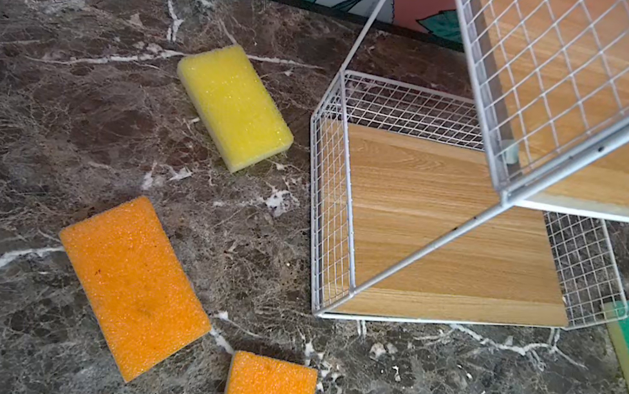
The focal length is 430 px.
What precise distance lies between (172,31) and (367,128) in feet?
0.742

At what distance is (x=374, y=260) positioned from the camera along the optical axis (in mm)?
421

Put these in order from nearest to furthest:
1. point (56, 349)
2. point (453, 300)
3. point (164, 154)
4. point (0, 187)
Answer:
1. point (56, 349)
2. point (0, 187)
3. point (164, 154)
4. point (453, 300)

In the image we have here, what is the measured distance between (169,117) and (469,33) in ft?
0.951

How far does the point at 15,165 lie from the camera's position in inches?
13.88

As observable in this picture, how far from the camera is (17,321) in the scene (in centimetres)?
31.5

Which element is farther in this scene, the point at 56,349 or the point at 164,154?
the point at 164,154

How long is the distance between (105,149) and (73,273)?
4.10 inches

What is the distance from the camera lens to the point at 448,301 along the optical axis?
0.433 m

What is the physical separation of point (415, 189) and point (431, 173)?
34 mm

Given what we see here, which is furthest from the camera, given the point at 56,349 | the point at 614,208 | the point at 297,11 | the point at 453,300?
the point at 297,11

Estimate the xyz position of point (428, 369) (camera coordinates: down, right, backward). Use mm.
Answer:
(153, 108, -412)

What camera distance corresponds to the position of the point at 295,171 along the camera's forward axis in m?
0.443

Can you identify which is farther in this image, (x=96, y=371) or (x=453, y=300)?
(x=453, y=300)

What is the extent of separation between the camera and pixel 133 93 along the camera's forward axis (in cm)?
41.2

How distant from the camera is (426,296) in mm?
426

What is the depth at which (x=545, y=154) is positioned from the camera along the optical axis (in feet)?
0.625

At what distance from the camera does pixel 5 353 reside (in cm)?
30.6

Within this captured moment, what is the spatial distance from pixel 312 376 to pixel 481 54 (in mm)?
258

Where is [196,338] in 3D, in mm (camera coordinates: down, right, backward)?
(101, -90, -335)

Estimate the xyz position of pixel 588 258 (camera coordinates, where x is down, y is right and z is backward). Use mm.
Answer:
(72, 350, -548)

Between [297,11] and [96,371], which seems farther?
[297,11]

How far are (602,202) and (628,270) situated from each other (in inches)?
18.29
